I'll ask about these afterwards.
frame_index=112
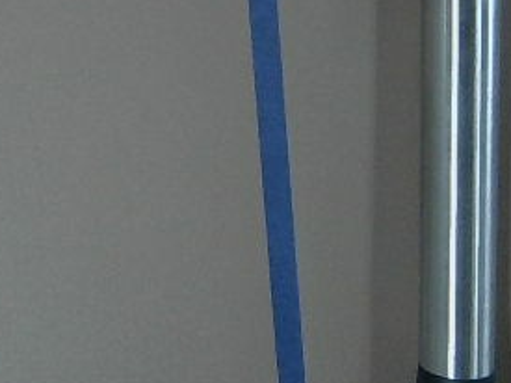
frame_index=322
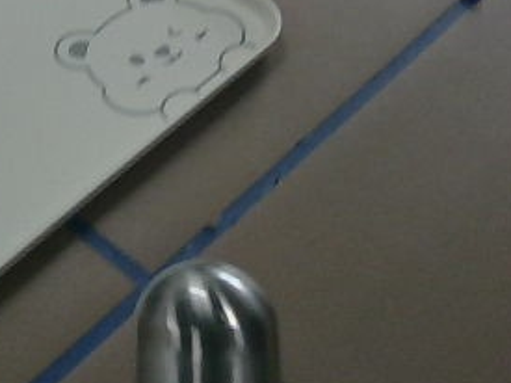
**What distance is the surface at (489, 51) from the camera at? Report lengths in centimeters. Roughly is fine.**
57 centimeters

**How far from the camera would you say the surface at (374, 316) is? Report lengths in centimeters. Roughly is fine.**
44 centimeters

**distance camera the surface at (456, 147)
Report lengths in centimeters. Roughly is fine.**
52 centimeters

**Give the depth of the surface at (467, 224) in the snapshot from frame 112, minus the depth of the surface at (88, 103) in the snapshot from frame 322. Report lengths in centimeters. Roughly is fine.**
-21 centimeters

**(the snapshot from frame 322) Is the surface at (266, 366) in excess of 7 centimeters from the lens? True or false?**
True

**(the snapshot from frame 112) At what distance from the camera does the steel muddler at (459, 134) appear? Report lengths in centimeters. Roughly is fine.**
29 centimeters

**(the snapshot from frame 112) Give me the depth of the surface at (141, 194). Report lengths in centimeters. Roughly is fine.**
30 centimeters

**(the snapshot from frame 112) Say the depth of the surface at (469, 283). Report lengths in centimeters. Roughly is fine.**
31 centimeters

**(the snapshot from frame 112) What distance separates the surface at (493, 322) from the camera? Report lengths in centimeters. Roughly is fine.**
31 centimeters

